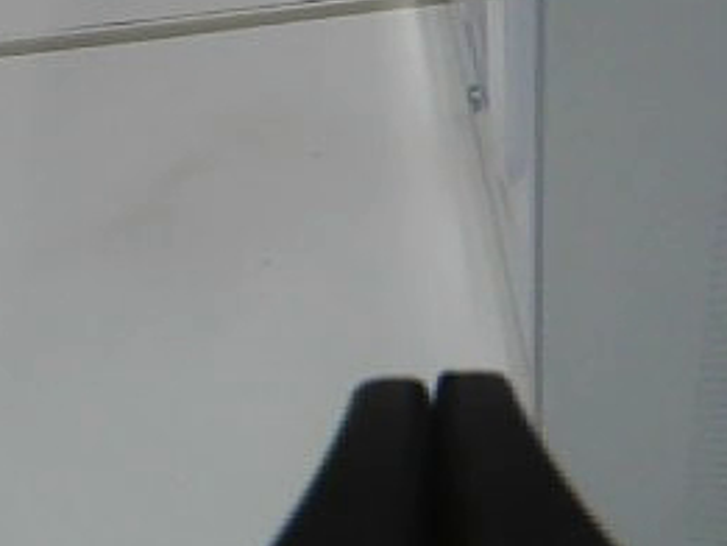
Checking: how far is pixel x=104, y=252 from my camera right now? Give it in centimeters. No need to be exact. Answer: 42 cm
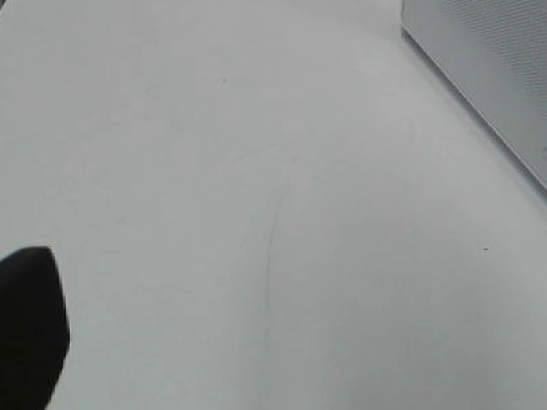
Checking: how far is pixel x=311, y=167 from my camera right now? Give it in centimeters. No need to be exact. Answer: 45 cm
